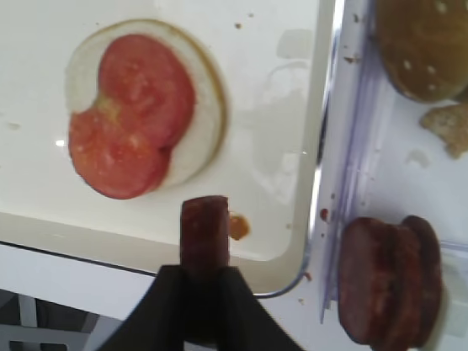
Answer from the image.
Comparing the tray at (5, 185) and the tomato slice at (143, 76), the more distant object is the tray.
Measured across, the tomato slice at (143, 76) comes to 4.0 centimeters.
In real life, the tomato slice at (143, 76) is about 5.9 centimeters long.
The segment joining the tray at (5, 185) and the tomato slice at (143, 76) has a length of 14.3 centimeters.
